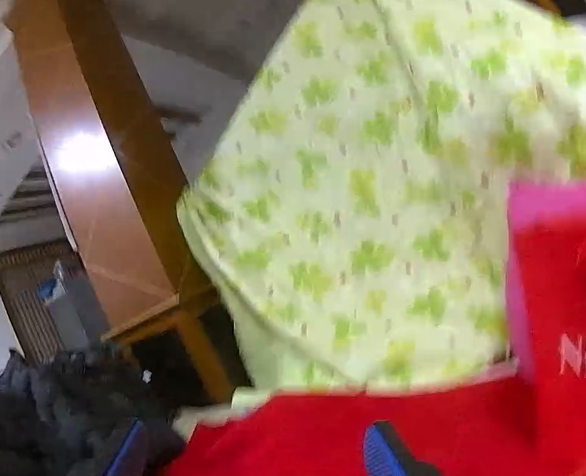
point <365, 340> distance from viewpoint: 1.015 meters.
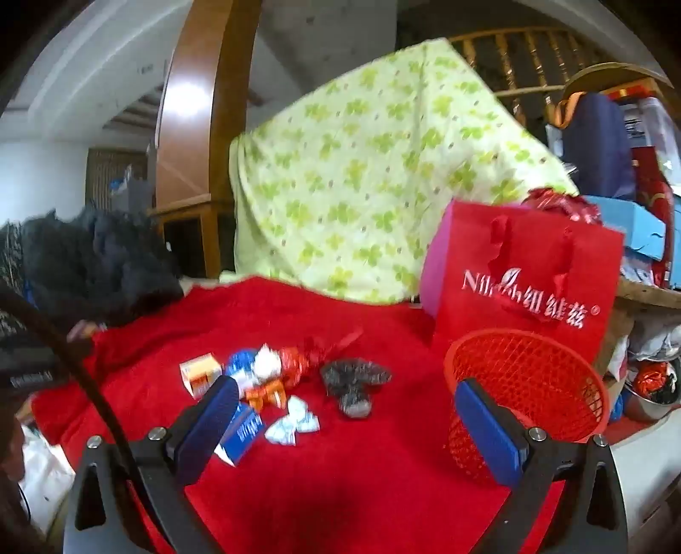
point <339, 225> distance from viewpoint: 0.950 meters.
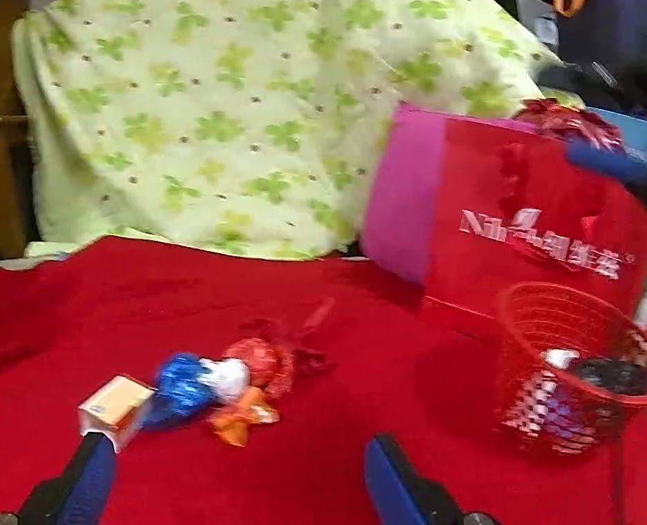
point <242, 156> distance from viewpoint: 1.145 meters.
